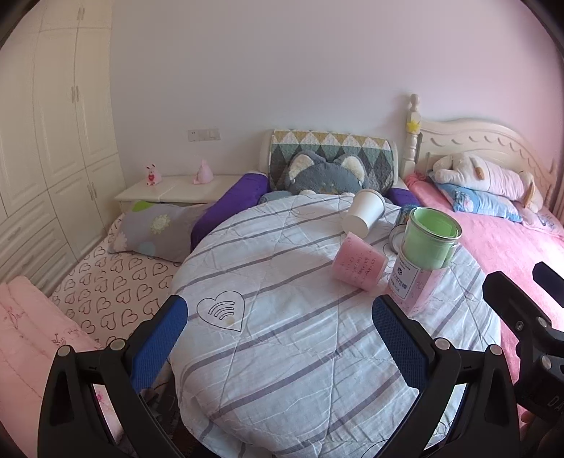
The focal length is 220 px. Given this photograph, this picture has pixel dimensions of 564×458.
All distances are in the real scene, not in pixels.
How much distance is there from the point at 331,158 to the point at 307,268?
35.11 inches

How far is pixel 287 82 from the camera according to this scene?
1.095 metres

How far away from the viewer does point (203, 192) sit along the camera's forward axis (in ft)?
4.047

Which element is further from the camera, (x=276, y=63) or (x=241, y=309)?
(x=276, y=63)

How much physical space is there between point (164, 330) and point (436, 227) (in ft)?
0.930

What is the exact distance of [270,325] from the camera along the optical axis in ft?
0.807

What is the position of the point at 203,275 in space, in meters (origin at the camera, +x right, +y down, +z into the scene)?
(-0.118, 0.069, 0.316)

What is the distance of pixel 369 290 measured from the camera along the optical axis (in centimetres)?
28.3

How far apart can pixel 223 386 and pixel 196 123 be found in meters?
1.527

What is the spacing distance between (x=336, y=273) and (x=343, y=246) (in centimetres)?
3.8

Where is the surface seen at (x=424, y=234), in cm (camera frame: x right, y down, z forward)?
(14.4, 0.6, 19.2)

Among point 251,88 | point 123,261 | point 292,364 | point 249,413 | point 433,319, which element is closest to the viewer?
point 249,413

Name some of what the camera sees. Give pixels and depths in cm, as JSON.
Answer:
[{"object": "white cup", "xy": [365, 212], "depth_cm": 38.7}, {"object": "upright jar", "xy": [424, 262], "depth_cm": 20.0}, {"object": "striped table", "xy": [283, 374], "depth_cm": 19.1}, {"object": "pink cup", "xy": [359, 266], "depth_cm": 27.5}]

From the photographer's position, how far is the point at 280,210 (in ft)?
1.635

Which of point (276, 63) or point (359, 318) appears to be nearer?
point (359, 318)

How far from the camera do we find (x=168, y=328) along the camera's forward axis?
8.2cm

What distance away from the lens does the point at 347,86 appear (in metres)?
1.038

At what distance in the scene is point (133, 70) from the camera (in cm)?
112.6
